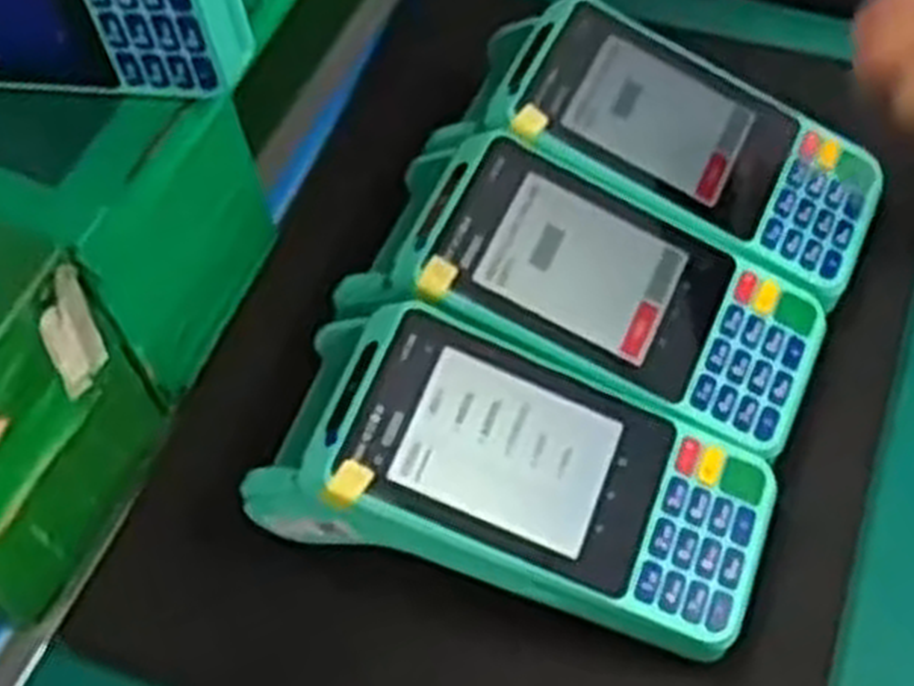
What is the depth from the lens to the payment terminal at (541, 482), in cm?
39.3
